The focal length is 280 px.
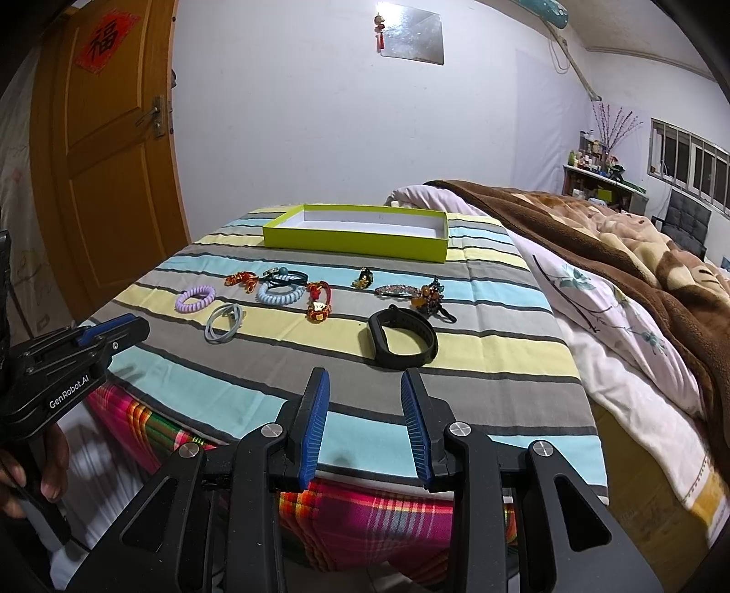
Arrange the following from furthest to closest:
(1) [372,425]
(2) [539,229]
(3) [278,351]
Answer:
(2) [539,229], (3) [278,351], (1) [372,425]

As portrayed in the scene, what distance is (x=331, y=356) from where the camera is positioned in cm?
22.5

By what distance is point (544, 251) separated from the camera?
50.8cm

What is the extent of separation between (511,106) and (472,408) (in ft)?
6.93

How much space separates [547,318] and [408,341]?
6.34 inches

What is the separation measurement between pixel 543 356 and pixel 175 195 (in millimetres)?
1257

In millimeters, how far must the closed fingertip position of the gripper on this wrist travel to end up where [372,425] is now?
57

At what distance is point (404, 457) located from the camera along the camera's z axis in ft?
0.49

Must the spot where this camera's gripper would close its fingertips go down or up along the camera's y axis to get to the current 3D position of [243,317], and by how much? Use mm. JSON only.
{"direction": "up", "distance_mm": 25}

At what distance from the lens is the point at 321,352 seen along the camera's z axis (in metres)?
0.23

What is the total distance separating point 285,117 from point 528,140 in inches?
66.47

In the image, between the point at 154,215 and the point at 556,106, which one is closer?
the point at 154,215

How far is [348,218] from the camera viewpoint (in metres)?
0.52

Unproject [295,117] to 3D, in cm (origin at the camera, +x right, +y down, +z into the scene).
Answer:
(-34.2, -95.7, 116.0)

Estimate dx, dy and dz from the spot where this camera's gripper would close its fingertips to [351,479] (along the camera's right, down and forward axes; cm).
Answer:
(-0.7, 5.9, 0.4)

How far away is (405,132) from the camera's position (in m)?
1.35

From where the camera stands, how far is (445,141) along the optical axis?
56.38 inches

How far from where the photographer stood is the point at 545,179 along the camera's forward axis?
1773mm

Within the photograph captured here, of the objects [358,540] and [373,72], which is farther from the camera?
[373,72]

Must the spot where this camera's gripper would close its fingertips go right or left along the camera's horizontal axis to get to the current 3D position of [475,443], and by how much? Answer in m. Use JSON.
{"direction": "right", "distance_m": 0.031}

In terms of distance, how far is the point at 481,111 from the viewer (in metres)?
1.36

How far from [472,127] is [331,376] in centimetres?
183.5

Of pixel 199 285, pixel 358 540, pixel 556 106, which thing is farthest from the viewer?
pixel 556 106

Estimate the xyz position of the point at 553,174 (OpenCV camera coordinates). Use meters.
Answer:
(1.607, -1.108, 1.771)

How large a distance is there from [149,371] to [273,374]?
0.411 ft

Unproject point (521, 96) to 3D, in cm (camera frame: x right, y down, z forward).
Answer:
(113.4, -149.9, 133.7)

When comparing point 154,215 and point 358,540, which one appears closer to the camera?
point 358,540
